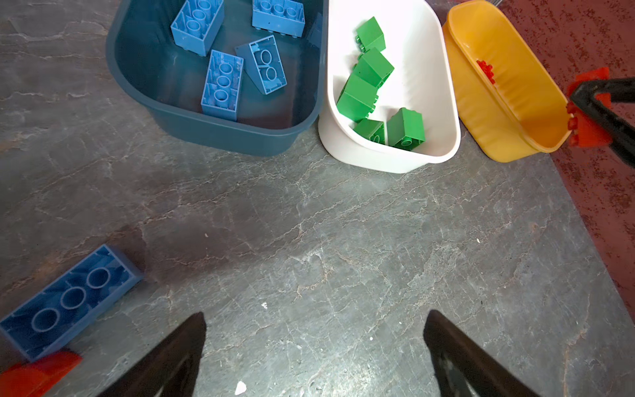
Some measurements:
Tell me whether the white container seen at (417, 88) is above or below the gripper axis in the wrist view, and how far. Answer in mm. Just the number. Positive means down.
-74
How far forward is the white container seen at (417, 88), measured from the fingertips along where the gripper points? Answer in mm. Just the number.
291
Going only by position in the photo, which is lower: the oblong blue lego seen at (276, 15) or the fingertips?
the fingertips
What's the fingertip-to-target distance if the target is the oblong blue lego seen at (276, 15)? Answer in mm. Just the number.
321
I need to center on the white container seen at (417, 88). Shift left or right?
right
